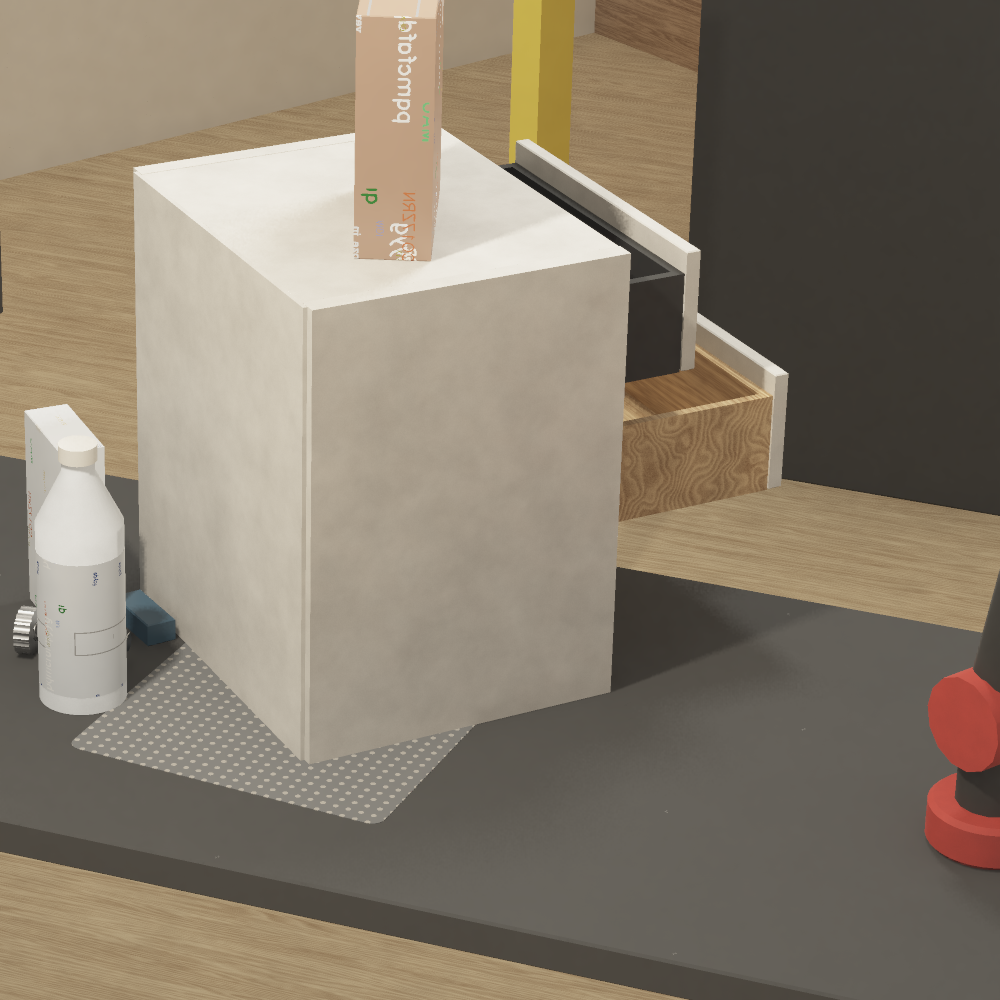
Prompt: What is the distance between the camera and the block at pixel [148, 619]?
Response: 3.0 m

Prompt: depth check: the spot at pixel [160, 45] vs the box at pixel [397, 128], which is farther
Response: the spot at pixel [160, 45]

Prompt: Distance between the bottle at pixel [80, 588] and the spot at pixel [135, 604] please
Response: 0.2 m

Prompt: Checking: how far is the block at pixel [148, 619] from the box at pixel [397, 128]?
Response: 0.5 m

Prompt: How far from the spot at pixel [451, 433] is the spot at pixel [160, 45]?
Response: 3.6 m

Prompt: depth of the bottle at pixel [80, 588]
Response: 2.8 m

Prompt: Tell me the distance between the camera and the spot at pixel [193, 492].
Response: 2.9 m

